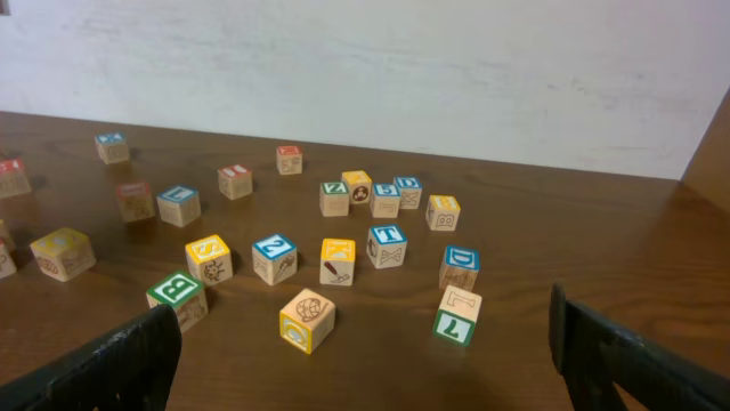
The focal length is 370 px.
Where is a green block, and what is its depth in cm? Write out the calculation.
Location: (452, 325)
Opposite edges: (435, 320), (471, 335)
Span in pixels = √((471 - 435)² + (335 - 320)²) = 39 px
Physical span ≈ 2.9 cm
Distance = focal length · physical span / span in pixels = 370 · 2.9 / 39 = 27.5 cm
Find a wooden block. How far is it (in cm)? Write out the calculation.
Location: (62, 250)
Opposite edges: (54, 232), (76, 276)
Span in pixels = √((76 - 54)² + (276 - 232)²) = 49 px
Physical span ≈ 4.2 cm
Distance = focal length · physical span / span in pixels = 370 · 4.2 / 49 = 31.7 cm
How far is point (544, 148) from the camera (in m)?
0.615
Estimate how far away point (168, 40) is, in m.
0.540
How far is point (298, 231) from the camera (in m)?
0.404
